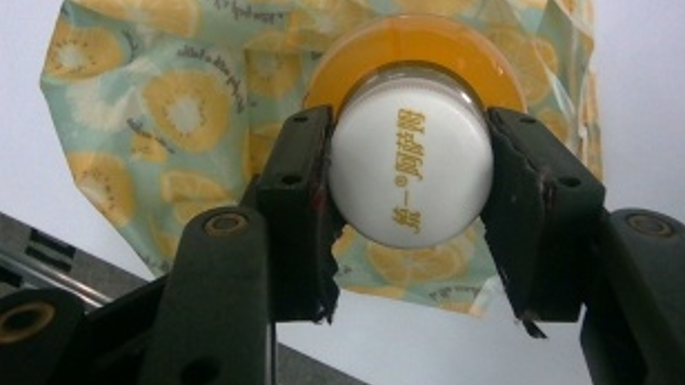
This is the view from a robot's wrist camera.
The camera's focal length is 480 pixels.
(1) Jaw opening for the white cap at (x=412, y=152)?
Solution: about 3 centimetres
